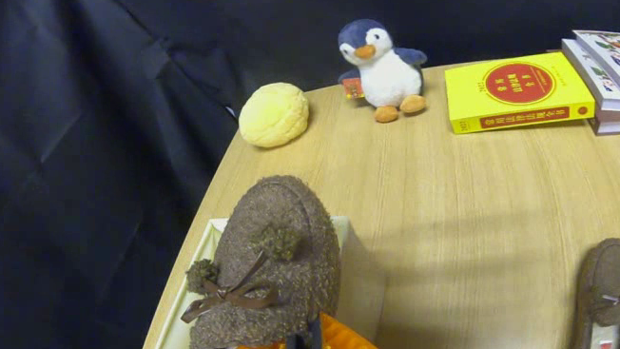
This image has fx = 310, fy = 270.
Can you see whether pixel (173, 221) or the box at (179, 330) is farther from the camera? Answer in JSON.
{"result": "pixel (173, 221)"}
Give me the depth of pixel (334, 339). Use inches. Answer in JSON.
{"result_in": 4.3}
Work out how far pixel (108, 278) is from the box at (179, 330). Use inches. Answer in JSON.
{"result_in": 28.0}
